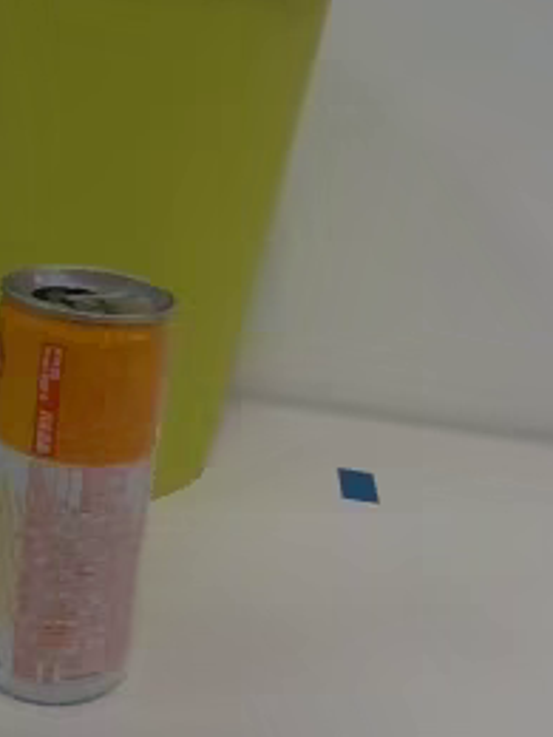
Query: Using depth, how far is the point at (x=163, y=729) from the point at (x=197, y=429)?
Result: Roughly 19.6cm.
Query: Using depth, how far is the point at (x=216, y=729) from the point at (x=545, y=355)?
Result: Roughly 38.2cm.
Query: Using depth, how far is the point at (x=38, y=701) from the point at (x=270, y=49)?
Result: Roughly 26.4cm.
